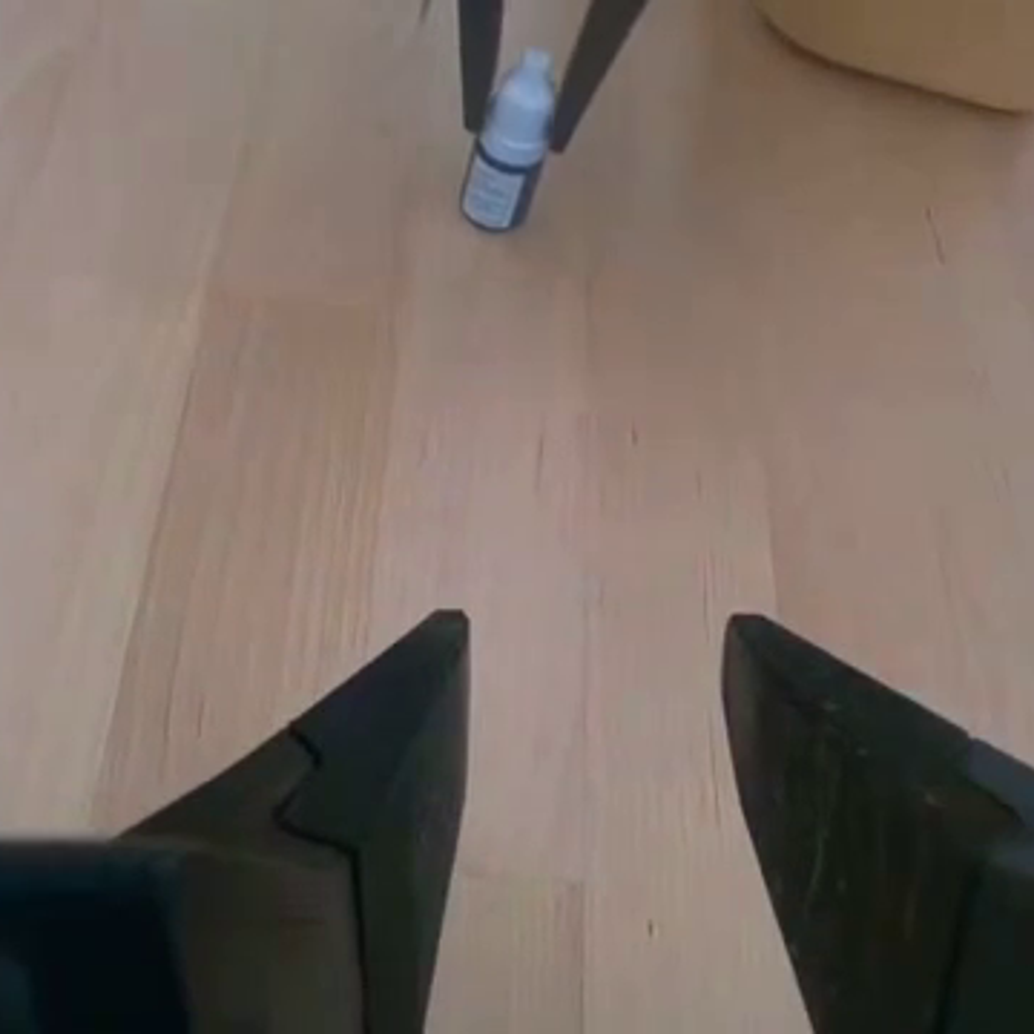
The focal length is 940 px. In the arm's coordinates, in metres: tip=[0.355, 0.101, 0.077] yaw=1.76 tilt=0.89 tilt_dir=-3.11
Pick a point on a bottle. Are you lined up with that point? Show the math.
Bottle: pixel (512, 142)
Going straight down, the gripper lands at: (480, 822)
Gap right in the picture ≈ 0.000 m
Gap up in the picture ≈ 0.153 m
Picture right, in the arm's axes = (cos(yaw), sin(yaw)) = (cos(1.76), sin(1.76)) = (-0.188, 0.982)
Picture up, in the arm's axes = (-sin(yaw), cos(yaw)) = (-0.982, -0.188)
Move = gap right * picture right + gap up * picture up = 0.000 * (-0.188, 0.982) + 0.153 * (-0.982, -0.188) = (-0.150, -0.029) m
New position = tip + move = (0.355, 0.101) + (-0.150, -0.029) = (0.205, 0.072) m
Length of the move = sqrt((-0.150)^2 + (-0.029)^2) = 0.153 m
Lined up (within 0.02 m)? 0.153 >= 0.02, so no
